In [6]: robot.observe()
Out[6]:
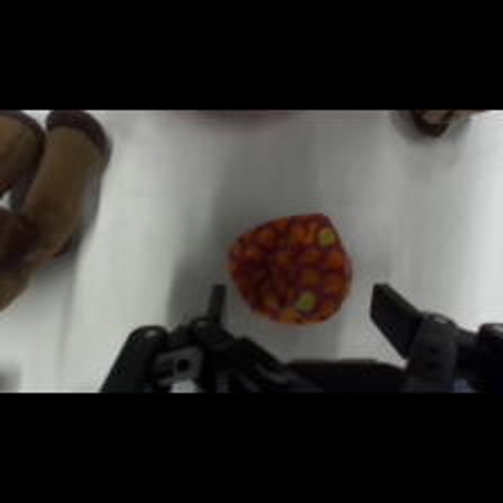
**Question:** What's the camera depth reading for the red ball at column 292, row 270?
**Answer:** 15.1 centimetres or so.

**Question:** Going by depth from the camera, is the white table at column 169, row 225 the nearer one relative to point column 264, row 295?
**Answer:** no

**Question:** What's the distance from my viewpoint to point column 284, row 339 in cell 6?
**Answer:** 20.1 centimetres, roughly.

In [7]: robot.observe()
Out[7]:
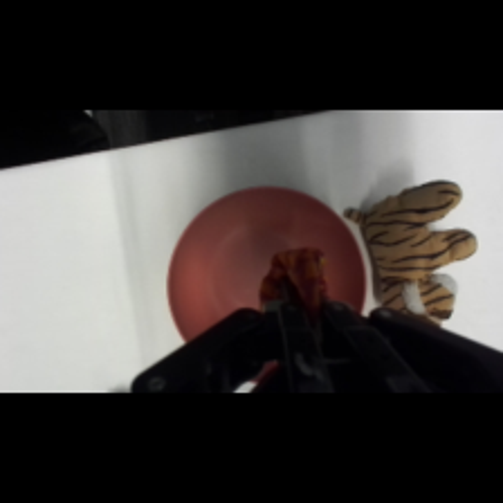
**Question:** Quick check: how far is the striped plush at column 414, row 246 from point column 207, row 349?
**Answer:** Roughly 21.9 centimetres in a straight line.

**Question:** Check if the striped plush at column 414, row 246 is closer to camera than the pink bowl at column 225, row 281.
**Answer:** yes

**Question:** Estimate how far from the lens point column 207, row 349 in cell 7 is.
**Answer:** That's 9.4 centimetres.

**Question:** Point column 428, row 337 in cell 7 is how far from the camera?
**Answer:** The depth is 9.9 centimetres.

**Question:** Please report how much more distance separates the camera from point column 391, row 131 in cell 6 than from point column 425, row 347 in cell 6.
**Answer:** It's 11.6 centimetres farther away.

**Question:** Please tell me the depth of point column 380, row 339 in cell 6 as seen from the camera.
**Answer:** It's 20.8 centimetres away.

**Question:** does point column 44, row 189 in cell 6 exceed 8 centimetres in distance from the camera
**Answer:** yes

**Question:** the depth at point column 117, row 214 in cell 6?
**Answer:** Looks like 18.6 centimetres.

